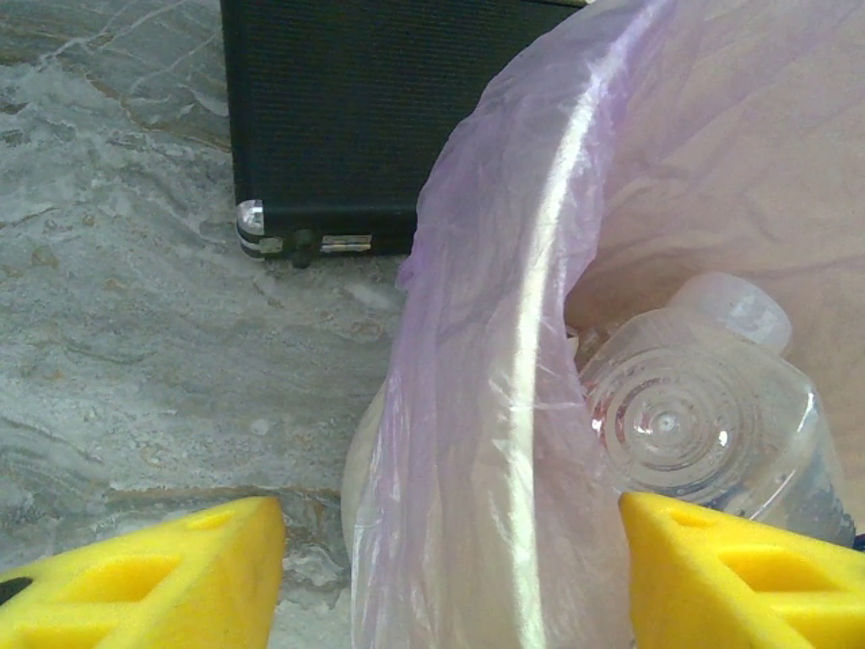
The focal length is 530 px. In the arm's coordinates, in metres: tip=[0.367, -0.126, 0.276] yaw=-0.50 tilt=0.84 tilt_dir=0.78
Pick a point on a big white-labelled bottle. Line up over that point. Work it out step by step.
Big white-labelled bottle: at (707, 419)
Spot straight below the gripper: (446, 525)
Gap right in the picture ≈ 0.144 m
Gap up in the picture ≈ 0.040 m
Picture right, in the arm's axes = (cos(yaw), sin(yaw)) = (cos(-0.50), sin(-0.50)) = (0.878, -0.479)
Picture up, in the arm's axes = (-sin(yaw), cos(yaw)) = (0.479, 0.878)
Move = gap right · picture right + gap up · picture up = 0.144 · (0.878, -0.479) + 0.040 · (0.479, 0.878) = (0.146, -0.034) m
Goal = tip + move = (0.367, -0.126) + (0.146, -0.034) = (0.513, -0.160) m
Length of the move = √(0.146² + (-0.034)²) = 0.150 m
Already lined up (within 0.02 m)? 0.150 ≥ 0.02, so no
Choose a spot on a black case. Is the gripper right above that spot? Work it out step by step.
Black case: at (349, 91)
Spot straight below the gripper: (446, 525)
Gap right in the picture ≈ -0.006 m
Gap up in the picture ≈ 0.264 m
Picture right, in the arm's axes = (cos(yaw), sin(yaw)) = (cos(-0.50), sin(-0.50)) = (0.878, -0.479)
Picture up, in the arm's axes = (-sin(yaw), cos(yaw)) = (0.479, 0.878)
Move = gap right · picture right + gap up · picture up = -0.006 · (0.878, -0.479) + 0.264 · (0.479, 0.878) = (0.121, 0.235) m
Goal = tip + move = (0.367, -0.126) + (0.121, 0.235) = (0.488, 0.109) m
Length of the move = √(0.121² + 0.235²) = 0.264 m
Lined up (within 0.02 m)? 0.264 ≥ 0.02, so no
